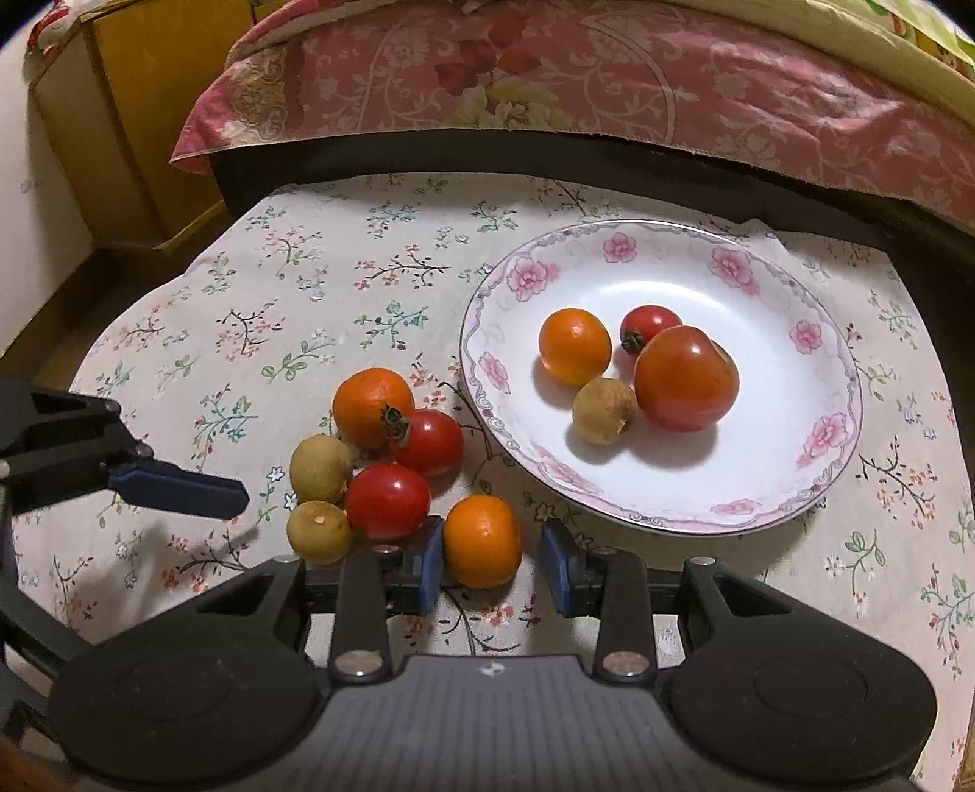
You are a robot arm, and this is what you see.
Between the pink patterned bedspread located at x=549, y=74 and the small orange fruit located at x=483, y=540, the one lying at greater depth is the pink patterned bedspread.
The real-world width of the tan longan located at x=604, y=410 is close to 2.3 cm.
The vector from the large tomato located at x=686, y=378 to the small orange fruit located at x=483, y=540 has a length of 9.3 cm.
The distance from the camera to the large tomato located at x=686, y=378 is 15.6 cm.
